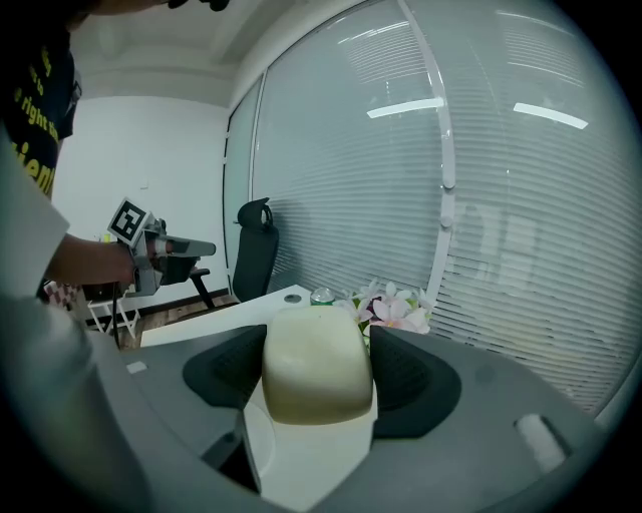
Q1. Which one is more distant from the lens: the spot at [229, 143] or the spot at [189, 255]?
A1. I think the spot at [229, 143].

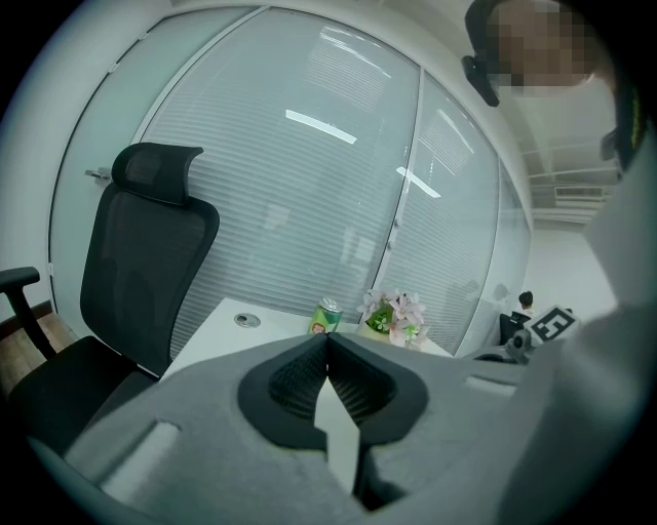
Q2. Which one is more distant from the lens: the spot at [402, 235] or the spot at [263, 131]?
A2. I think the spot at [402, 235].

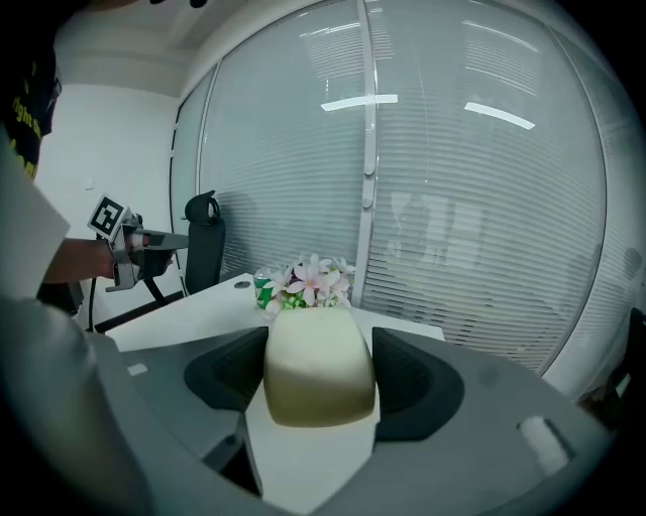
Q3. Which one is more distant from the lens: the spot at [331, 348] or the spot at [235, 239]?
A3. I think the spot at [235, 239].

